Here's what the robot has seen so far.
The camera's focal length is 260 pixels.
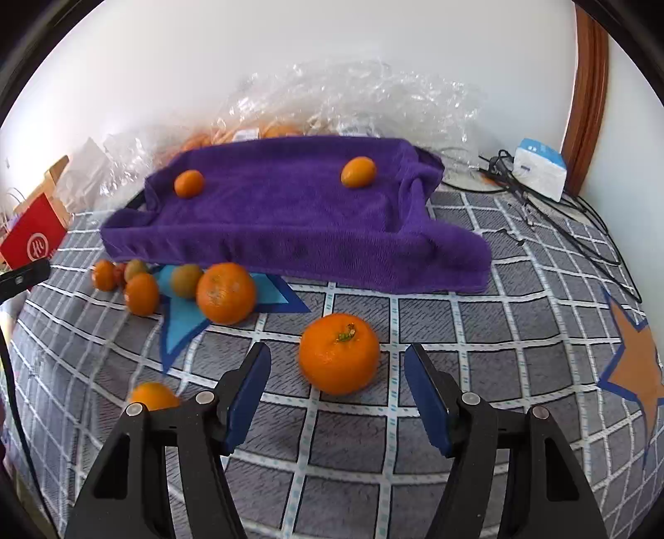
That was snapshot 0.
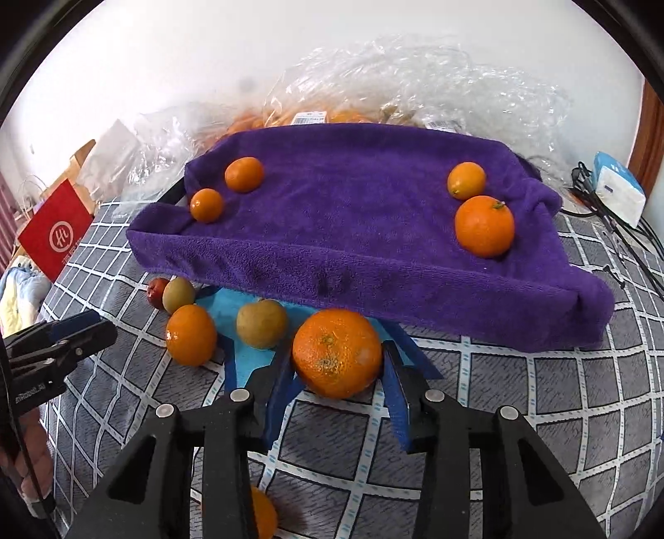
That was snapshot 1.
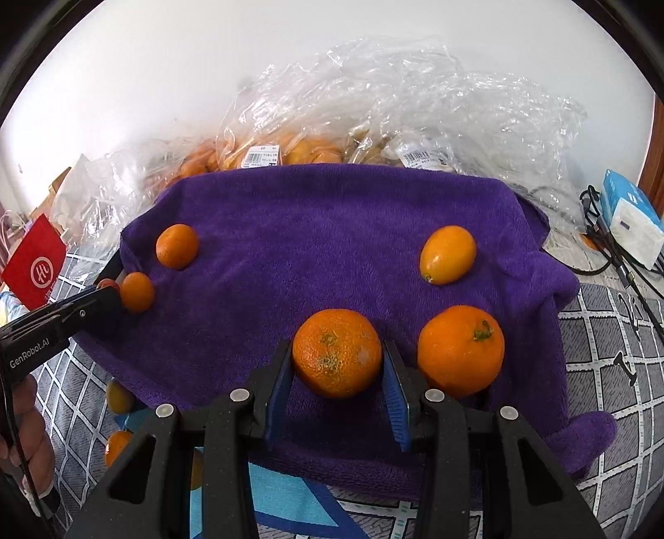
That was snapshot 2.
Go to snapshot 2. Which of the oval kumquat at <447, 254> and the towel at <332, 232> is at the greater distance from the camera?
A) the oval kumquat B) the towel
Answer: B) the towel
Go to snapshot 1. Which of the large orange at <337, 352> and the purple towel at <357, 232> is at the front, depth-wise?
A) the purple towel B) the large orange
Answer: B) the large orange
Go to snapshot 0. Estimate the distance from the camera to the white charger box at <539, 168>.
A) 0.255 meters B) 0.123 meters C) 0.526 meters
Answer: A) 0.255 meters
